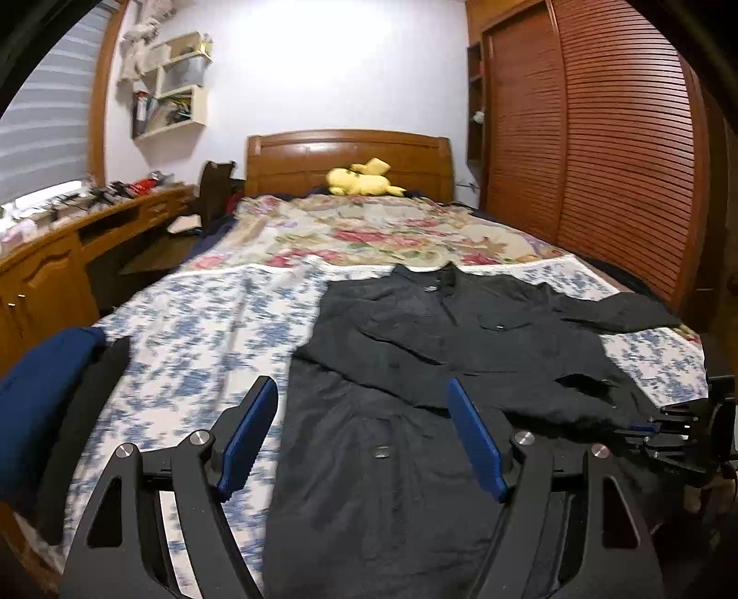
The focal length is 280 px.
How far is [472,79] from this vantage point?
1.447 m

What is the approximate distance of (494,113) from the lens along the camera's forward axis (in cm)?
130.2

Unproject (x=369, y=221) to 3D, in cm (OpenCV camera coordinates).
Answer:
(3.5, -40.1, 126.1)

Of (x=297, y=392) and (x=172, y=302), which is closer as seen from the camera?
(x=297, y=392)

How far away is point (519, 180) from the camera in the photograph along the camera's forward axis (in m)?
1.239

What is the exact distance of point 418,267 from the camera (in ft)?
2.395

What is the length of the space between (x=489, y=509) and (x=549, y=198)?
4.373 feet

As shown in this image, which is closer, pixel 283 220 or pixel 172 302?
pixel 172 302

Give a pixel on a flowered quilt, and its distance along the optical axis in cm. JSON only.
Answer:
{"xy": [369, 230], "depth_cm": 109.4}

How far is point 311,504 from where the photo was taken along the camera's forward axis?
186 millimetres

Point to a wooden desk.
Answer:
(69, 249)

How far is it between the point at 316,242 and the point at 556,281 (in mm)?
747

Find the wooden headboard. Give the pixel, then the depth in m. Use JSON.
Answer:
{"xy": [346, 155], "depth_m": 1.664}

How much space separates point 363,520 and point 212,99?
89.00 inches

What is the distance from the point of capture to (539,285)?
0.526 metres

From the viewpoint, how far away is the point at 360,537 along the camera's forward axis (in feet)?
0.529

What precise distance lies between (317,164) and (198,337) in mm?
1574

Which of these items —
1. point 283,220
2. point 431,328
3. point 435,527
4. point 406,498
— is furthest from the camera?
point 283,220

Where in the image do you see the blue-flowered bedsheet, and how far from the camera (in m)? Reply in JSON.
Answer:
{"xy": [207, 323], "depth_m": 0.460}

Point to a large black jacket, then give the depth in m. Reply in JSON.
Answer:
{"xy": [415, 350], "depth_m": 0.383}

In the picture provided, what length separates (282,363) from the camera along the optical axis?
38.2cm

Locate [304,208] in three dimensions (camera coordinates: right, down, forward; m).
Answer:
(-0.295, -0.525, 1.391)
